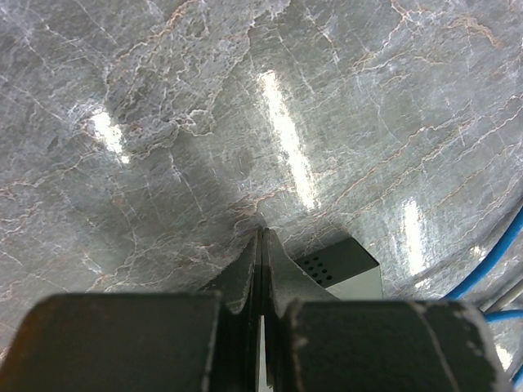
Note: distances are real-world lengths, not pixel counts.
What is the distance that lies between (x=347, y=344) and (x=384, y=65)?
0.430 feet

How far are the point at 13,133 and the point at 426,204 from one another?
0.188 meters

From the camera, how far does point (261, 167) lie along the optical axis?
138 mm

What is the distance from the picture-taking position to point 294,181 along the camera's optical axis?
0.477 ft

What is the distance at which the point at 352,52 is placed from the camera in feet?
0.418

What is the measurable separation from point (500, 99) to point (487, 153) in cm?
2.8

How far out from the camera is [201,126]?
123 mm

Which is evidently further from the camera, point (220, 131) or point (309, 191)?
point (309, 191)

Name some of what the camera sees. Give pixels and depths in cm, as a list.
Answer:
- grey tabletop [281,122]: 13.2 cm

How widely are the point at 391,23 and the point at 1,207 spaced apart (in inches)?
6.45

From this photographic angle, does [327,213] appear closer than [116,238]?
No

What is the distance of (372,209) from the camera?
16.6 centimetres

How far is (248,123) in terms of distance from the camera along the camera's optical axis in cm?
12.8

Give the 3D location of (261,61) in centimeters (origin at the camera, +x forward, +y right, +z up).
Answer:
(11.9, -0.2, 5.1)

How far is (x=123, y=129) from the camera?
0.116m

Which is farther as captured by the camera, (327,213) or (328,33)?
(327,213)

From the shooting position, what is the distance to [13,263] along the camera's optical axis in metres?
0.125

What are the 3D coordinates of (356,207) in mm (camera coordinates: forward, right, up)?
(162, 45, -5)
